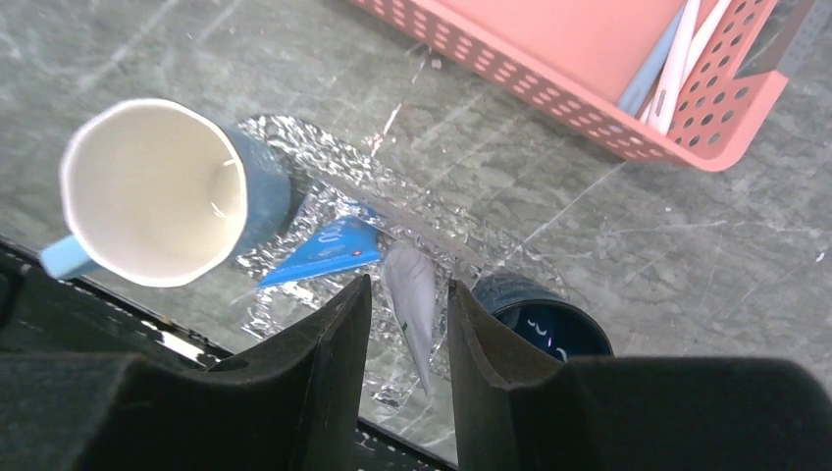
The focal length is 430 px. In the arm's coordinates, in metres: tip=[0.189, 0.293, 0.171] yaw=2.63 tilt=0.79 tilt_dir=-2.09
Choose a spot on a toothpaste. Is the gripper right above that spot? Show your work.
Toothpaste: pixel (325, 252)
Spot straight below the gripper: (415, 241)
Offset right in the picture ≈ -0.033 m
Offset up in the picture ≈ 0.010 m (measured in the arm's xy plane; from this camera angle, the point appears below the landing spot)
Picture right, in the arm's axes = (cos(yaw), sin(yaw)) = (cos(2.63), sin(2.63)) = (-0.872, 0.490)
Picture up, in the arm's axes = (-sin(yaw), cos(yaw)) = (-0.490, -0.872)
Move = offset right * picture right + offset up * picture up = -0.033 * (-0.872, 0.490) + 0.010 * (-0.490, -0.872) = (0.024, -0.025) m
New position = tip + move = (0.189, 0.293) + (0.024, -0.025) = (0.213, 0.268) m
Distance to move = sqrt(0.024^2 + (-0.025)^2) = 0.035 m
Lined up (within 0.02 m)? 0.035 >= 0.02, so no
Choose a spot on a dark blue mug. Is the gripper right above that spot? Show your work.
Dark blue mug: pixel (544, 318)
Spot straight below the gripper: (415, 241)
Offset right in the picture ≈ 0.090 m
Offset up in the picture ≈ -0.052 m
Picture right, in the arm's axes = (cos(yaw), sin(yaw)) = (cos(2.63), sin(2.63)) = (-0.872, 0.490)
Picture up, in the arm's axes = (-sin(yaw), cos(yaw)) = (-0.490, -0.872)
Move = offset right * picture right + offset up * picture up = 0.090 * (-0.872, 0.490) + (-0.052) * (-0.490, -0.872) = (-0.053, 0.089) m
New position = tip + move = (0.189, 0.293) + (-0.053, 0.089) = (0.136, 0.382) m
Distance to move = sqrt((-0.053)^2 + 0.089^2) = 0.104 m
Lined up (within 0.02 m)? 0.104 >= 0.02, so no
